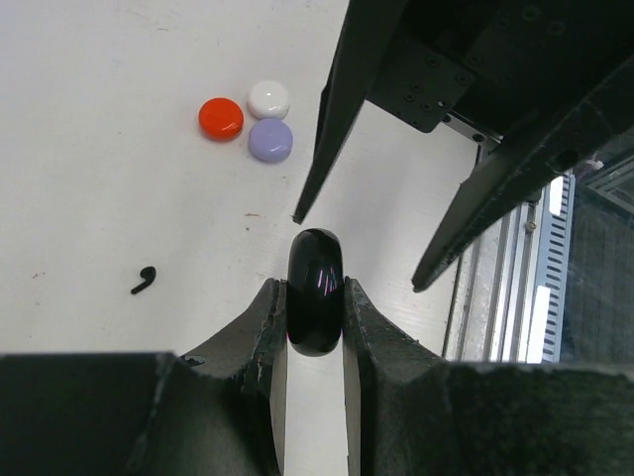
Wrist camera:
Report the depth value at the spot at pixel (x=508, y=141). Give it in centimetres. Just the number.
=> 16.5
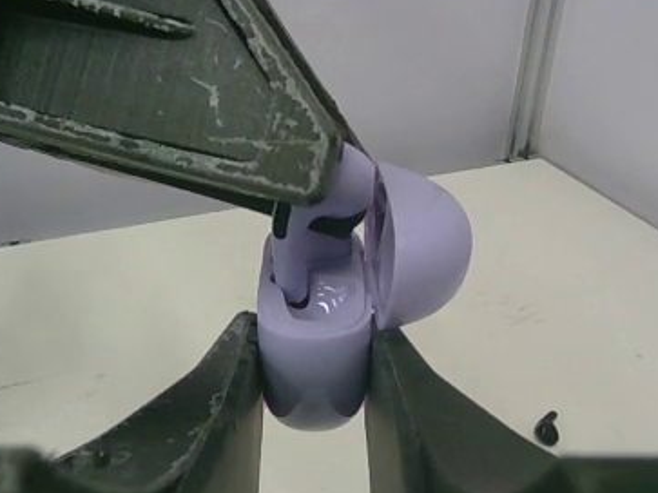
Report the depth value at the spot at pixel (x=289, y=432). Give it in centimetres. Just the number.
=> 47.9
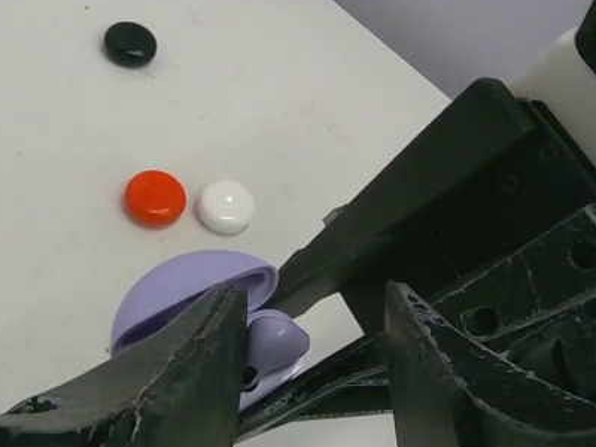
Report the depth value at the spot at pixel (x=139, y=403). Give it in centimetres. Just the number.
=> 7.5
